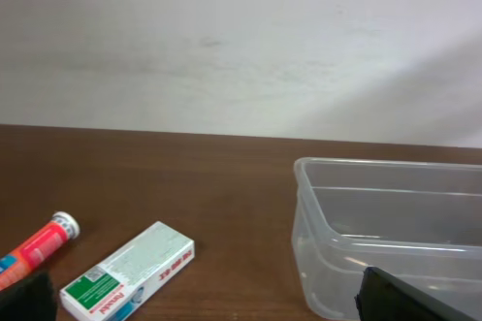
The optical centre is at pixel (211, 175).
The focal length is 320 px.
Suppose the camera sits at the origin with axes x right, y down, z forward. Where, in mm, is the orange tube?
[-181, 84, 291]
